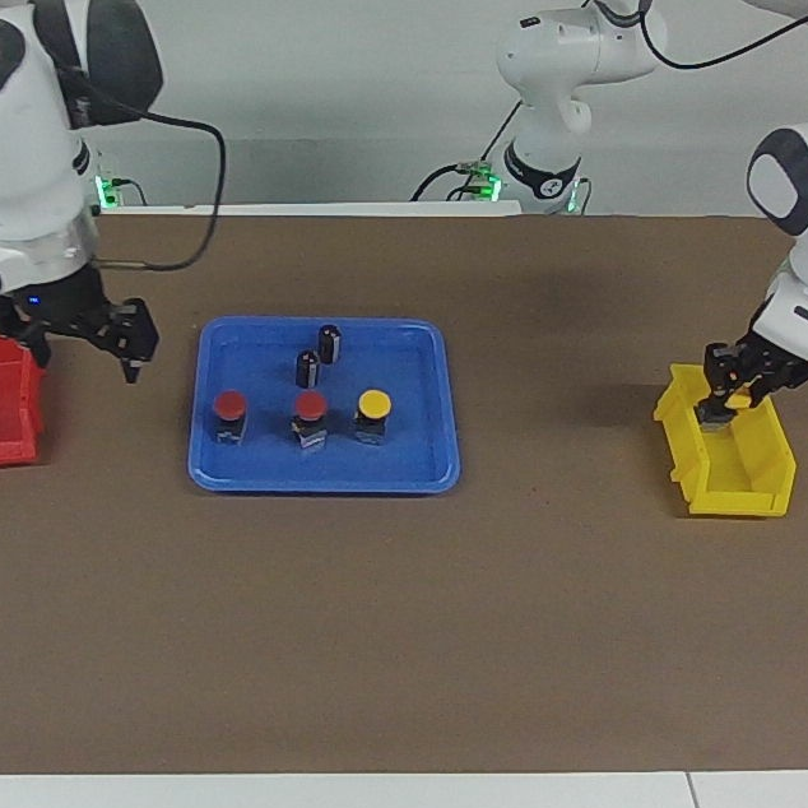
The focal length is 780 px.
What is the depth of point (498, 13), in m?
1.633
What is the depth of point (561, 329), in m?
1.115
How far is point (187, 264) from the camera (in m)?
1.181
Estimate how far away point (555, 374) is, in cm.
107.5
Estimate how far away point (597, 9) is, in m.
1.113
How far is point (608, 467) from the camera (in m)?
0.986
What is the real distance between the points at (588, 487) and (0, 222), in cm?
75.1
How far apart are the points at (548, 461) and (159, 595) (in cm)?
50.8
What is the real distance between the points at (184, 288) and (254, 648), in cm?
53.0
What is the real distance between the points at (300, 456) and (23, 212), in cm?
52.7
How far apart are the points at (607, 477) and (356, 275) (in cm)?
45.0
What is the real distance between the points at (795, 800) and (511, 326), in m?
0.628
